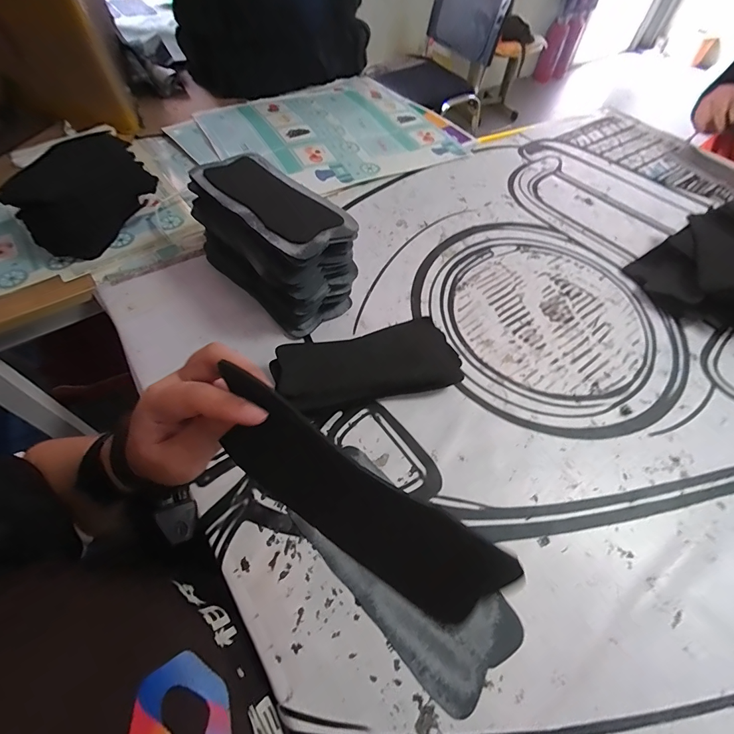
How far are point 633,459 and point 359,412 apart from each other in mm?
314

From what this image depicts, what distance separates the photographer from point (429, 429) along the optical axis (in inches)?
16.87

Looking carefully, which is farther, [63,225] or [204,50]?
[204,50]

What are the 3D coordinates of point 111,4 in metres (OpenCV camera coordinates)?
(-0.873, -1.237, 1.279)

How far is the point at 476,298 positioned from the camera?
21.44 inches

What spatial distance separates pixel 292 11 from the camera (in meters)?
0.74

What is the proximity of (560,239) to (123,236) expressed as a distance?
724mm

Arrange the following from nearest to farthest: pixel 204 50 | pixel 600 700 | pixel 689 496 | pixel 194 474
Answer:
pixel 194 474 < pixel 600 700 < pixel 689 496 < pixel 204 50

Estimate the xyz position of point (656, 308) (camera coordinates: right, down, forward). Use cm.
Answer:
(42.5, -8.6, 55.0)

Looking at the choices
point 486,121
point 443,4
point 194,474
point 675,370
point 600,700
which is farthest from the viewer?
point 486,121

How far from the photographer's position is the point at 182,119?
828 millimetres

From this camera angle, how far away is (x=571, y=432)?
17.19 inches

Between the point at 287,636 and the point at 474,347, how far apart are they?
37.6 centimetres

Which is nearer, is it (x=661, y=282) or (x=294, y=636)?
(x=294, y=636)

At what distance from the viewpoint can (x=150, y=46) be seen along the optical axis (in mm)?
868

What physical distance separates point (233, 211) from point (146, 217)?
0.30 m

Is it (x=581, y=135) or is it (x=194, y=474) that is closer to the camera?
(x=194, y=474)

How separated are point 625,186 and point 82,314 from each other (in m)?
1.00

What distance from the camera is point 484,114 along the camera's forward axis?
7.610ft

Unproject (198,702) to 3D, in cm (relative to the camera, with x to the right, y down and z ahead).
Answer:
(-11.1, 22.1, 24.7)

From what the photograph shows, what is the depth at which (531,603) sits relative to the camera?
0.34 metres

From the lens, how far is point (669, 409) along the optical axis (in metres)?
0.46

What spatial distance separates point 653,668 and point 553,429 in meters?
0.22
